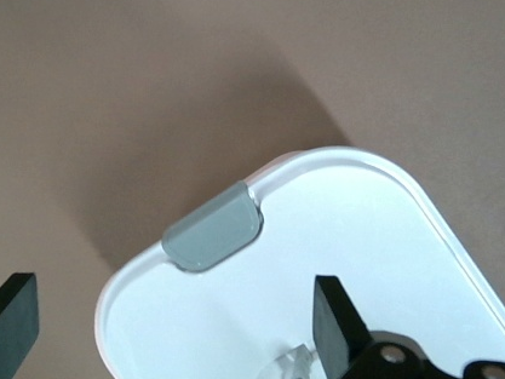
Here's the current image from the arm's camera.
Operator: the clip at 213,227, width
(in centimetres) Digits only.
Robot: 3.6
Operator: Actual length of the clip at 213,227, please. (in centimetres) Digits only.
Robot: 6.3
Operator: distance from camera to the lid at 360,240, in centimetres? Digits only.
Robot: 28.2
